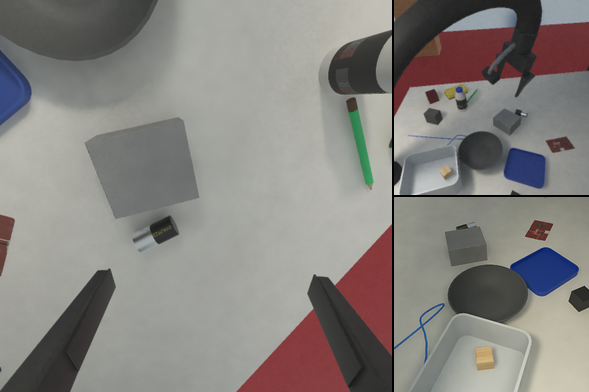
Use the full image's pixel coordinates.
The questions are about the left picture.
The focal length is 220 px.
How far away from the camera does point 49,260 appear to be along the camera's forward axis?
27.0 cm

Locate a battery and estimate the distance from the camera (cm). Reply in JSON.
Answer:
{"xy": [155, 234], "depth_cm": 25.4}

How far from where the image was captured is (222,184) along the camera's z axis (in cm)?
27.1

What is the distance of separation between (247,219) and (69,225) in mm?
220

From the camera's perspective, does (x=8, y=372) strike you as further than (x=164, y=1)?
Yes

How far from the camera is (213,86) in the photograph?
225 mm

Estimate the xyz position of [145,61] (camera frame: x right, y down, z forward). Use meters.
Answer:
(-0.047, -0.126, 0.206)

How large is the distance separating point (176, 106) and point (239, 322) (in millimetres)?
358

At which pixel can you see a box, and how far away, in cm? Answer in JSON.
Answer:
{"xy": [144, 167], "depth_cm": 19.9}

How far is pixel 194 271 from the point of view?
12.50 inches

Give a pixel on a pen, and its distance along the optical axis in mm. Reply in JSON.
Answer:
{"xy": [360, 141], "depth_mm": 270}

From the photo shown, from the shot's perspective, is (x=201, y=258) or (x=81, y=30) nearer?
(x=81, y=30)

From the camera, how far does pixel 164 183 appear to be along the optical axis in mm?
209

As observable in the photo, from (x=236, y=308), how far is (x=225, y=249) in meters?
0.124

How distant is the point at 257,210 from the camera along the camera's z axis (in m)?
0.295

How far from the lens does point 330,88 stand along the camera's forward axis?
233 millimetres

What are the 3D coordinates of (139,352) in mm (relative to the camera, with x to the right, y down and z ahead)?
(-94, 259, 365)

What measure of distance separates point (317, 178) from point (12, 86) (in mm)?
344

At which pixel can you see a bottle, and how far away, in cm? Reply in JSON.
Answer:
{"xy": [358, 66], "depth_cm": 19.1}

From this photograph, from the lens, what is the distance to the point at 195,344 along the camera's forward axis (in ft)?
1.253

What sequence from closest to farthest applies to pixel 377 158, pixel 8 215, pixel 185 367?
pixel 8 215, pixel 377 158, pixel 185 367
